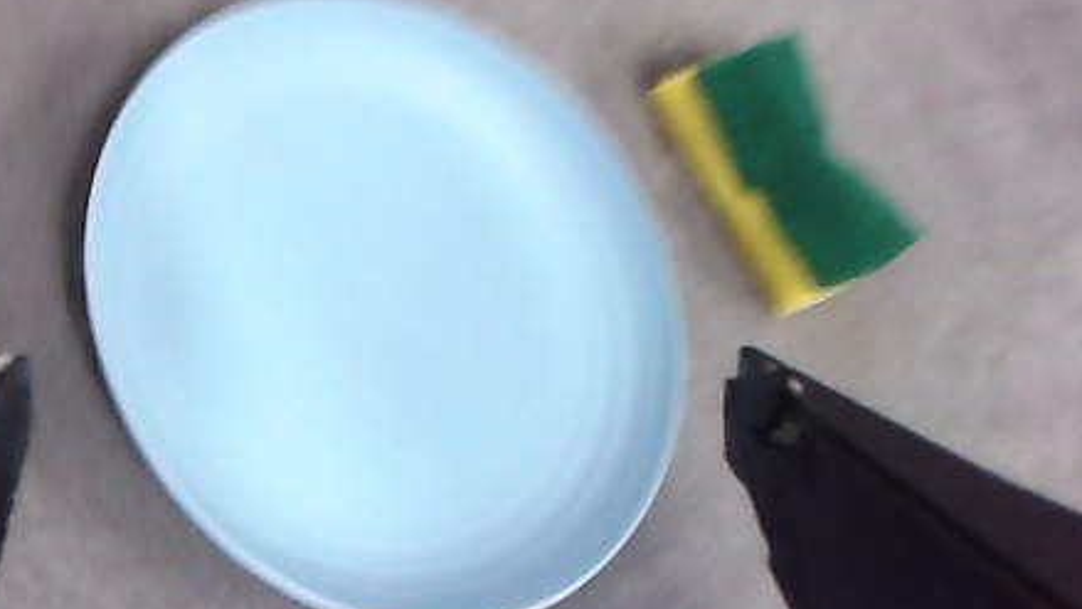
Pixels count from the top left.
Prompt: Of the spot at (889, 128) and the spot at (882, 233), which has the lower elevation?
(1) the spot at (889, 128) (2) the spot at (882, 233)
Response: 1

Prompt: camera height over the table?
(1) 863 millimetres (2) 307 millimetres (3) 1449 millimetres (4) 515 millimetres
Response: 2

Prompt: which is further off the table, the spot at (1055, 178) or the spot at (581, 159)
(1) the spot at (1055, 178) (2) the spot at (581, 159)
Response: 2

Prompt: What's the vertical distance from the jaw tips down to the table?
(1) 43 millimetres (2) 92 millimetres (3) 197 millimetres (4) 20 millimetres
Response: 3

